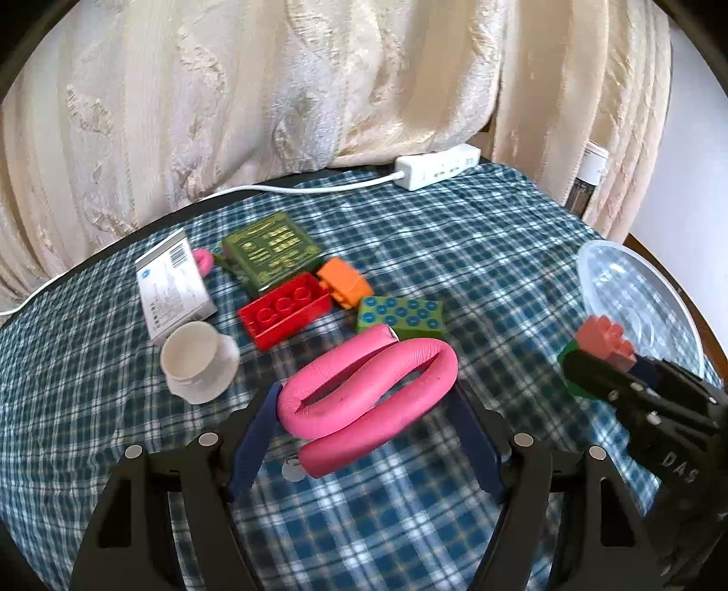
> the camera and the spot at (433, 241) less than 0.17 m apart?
no
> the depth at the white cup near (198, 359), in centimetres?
The depth is 16.5 cm.
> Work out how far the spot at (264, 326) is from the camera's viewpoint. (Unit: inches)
About 7.5 in from the camera.
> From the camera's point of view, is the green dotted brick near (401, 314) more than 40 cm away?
no
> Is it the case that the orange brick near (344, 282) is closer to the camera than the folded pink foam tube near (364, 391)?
no
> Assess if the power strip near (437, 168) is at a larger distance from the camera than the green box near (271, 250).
yes
